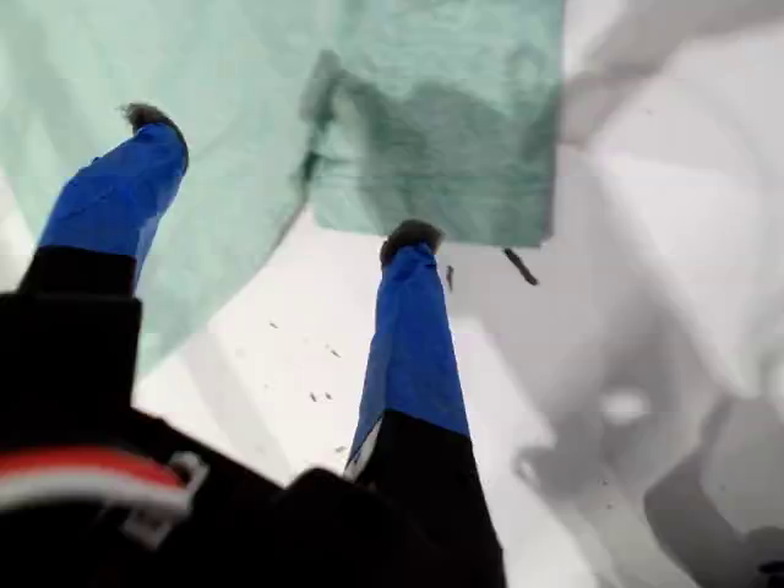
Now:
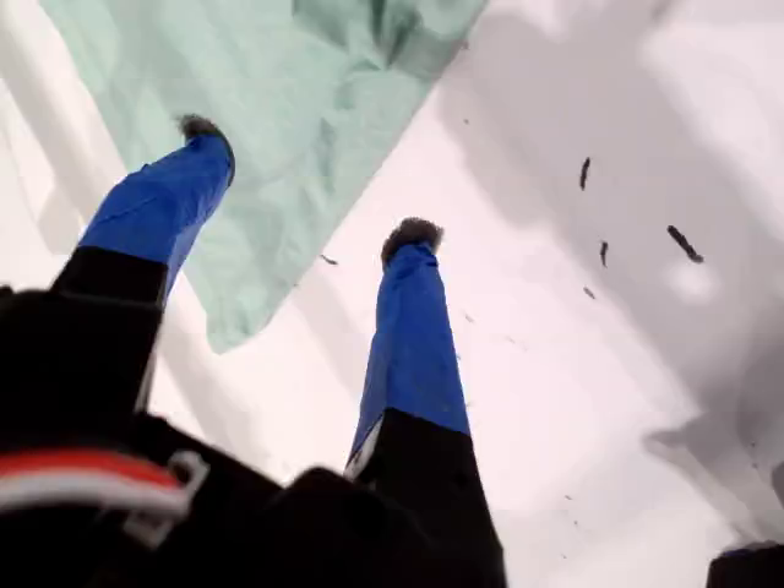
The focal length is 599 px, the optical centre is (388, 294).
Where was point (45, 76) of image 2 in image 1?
out of view
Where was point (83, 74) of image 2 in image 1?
out of view
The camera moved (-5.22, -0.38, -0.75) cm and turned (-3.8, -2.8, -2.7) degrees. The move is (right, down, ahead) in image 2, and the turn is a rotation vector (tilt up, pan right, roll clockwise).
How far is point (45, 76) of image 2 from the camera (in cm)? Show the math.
Match in image 1: out of view, so can't triangulate
Depth ≈ 43.4 cm
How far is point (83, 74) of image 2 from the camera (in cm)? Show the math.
Match in image 1: out of view, so can't triangulate
Depth ≈ 40.1 cm
